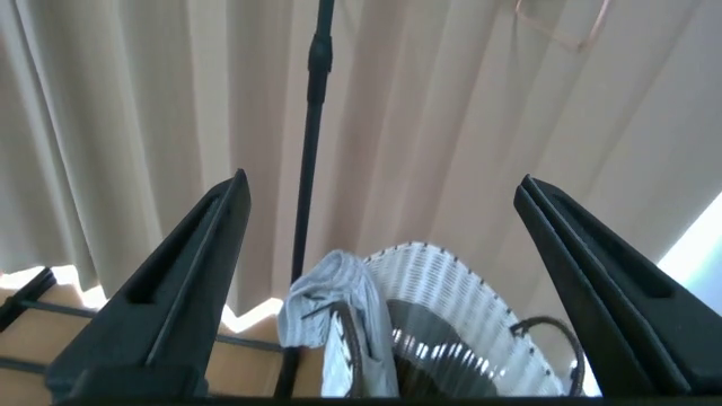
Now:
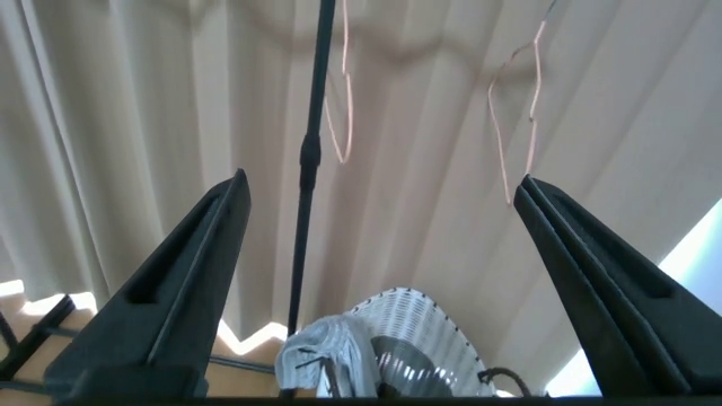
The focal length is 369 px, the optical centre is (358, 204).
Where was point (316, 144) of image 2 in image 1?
[327, 43]
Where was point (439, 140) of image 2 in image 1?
[459, 71]
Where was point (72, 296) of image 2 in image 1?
[53, 269]
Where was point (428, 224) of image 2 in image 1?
[444, 176]
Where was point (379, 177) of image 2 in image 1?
[392, 119]
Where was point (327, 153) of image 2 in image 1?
[335, 91]
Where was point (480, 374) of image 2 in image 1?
[512, 328]
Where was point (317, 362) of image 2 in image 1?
[327, 310]
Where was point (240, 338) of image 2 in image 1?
[237, 314]
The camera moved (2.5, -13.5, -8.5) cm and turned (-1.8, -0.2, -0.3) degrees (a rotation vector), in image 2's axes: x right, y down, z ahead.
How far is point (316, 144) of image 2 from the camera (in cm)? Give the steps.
Same point in image 1: (327, 43)
Lens distortion: small
Without the rotation = (327, 43) rotated by (1.8, 0.2, 0.3) degrees = (329, 29)
Shift in y = 29 − 144 = -115 px
Pixels from centre = 29 − 204 = -175 px
Depth = (focal length × move down − pixels from centre × move ahead) ÷ shift = (369 × (-13.5) − (-175) × (-8.5)) ÷ (-115) = (-4981.5 − 1487.5) ÷ (-115) = -6469 ÷ (-115) = 56.3 cm
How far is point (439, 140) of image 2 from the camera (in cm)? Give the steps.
Same point in image 1: (459, 71)
Lens distortion: small
Without the rotation = (459, 71) rotated by (1.8, 0.2, 0.3) degrees = (462, 58)
Shift in y = 58 − 140 = -82 px
Pixels from centre = 58 − 204 = -146 px
Depth = (focal length × move down − pixels from centre × move ahead) ÷ shift = (369 × (-13.5) − (-146) × (-8.5)) ÷ (-82) = (-4981.5 − 1241) ÷ (-82) = -6222.5 ÷ (-82) = 75.9 cm
